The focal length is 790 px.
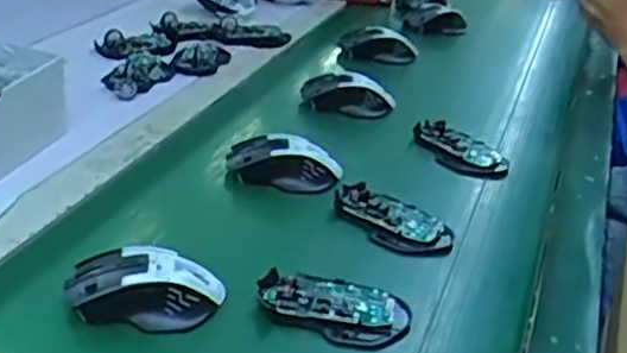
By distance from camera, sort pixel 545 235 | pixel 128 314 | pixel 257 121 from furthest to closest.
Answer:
pixel 257 121 → pixel 545 235 → pixel 128 314

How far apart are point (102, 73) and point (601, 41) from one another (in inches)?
29.69

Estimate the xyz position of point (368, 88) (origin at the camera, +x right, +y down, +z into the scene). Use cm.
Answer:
(6.6, -10.5, 95.2)

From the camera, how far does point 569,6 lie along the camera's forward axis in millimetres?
1347

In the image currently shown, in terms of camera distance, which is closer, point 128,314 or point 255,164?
point 128,314

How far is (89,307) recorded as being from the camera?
1.855 feet

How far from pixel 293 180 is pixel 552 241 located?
24.8 cm

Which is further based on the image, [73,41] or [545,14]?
[545,14]

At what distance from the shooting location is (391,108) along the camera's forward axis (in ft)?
3.128

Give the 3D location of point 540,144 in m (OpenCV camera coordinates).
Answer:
(0.257, -0.036, 0.908)

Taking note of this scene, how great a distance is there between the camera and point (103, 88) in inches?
37.81

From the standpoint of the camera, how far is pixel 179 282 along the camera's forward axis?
0.576 m

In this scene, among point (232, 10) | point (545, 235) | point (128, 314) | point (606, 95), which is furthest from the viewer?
point (232, 10)

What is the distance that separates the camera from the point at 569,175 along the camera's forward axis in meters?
0.856

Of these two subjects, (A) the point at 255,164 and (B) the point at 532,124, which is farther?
(B) the point at 532,124

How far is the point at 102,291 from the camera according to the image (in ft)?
1.856

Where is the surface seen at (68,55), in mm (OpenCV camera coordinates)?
(-329, -163, 1053)

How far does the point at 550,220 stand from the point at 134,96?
1.630 ft

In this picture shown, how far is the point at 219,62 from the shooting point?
1.078 meters

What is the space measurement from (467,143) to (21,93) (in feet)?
1.547

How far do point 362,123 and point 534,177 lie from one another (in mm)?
211

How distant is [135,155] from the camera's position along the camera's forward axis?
823 millimetres

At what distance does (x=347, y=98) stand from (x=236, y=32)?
32.1 centimetres
